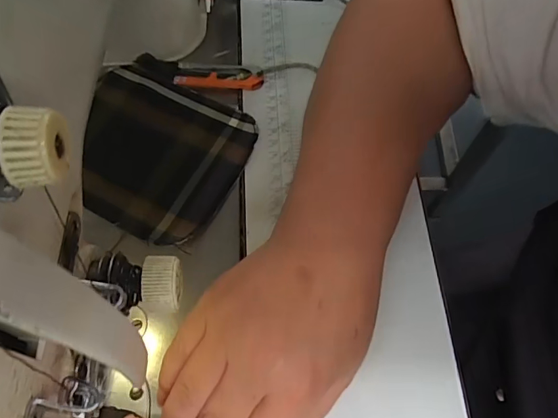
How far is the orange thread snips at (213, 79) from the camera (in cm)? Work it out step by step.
Edge pixels: (173, 78), (264, 78)
True size ≈ 6.9 cm
Apparent size = 264 − 173 = 91 px
Focal length ≈ 460 px
Depth = focal length × true size ÷ apparent size = 460 × 6.9 ÷ 91 = 34.9 cm
